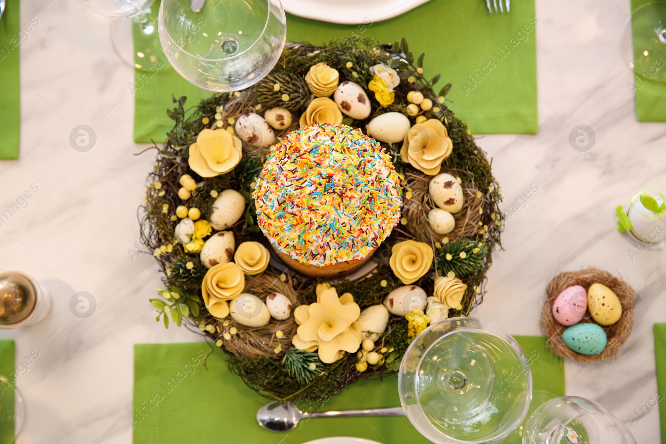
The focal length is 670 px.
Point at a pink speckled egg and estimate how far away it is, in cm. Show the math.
Pixel: (570, 306)
Endpoints: (560, 323), (581, 286)
Apparent span = sqrt((581 - 560)**2 + (323 - 286)**2) = 43 px
True span ~ 4.9 cm
Distance = focal length * true span / apparent span = 670 * 4.9 / 43 = 76.3 cm
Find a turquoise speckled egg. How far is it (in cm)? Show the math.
Pixel: (585, 339)
Endpoints: (562, 336), (607, 341)
Apparent span = sqrt((607 - 562)**2 + (341 - 336)**2) = 45 px
True span ~ 5.3 cm
Distance = focal length * true span / apparent span = 670 * 5.3 / 45 = 78.9 cm
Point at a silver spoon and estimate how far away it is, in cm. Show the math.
Pixel: (295, 415)
Endpoints: (256, 418), (404, 411)
Apparent span = sqrt((404 - 256)**2 + (418 - 411)**2) = 148 px
True span ~ 17.1 cm
Distance = focal length * true span / apparent span = 670 * 17.1 / 148 = 77.4 cm
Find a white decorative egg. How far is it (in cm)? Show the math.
Pixel: (389, 127)
Endpoints: (366, 130), (411, 125)
Apparent span = sqrt((411 - 366)**2 + (130 - 125)**2) = 45 px
True span ~ 4.7 cm
Distance = focal length * true span / apparent span = 670 * 4.7 / 45 = 70.0 cm
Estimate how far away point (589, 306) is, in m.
0.783
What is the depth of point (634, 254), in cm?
82.9
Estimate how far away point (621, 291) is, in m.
0.799
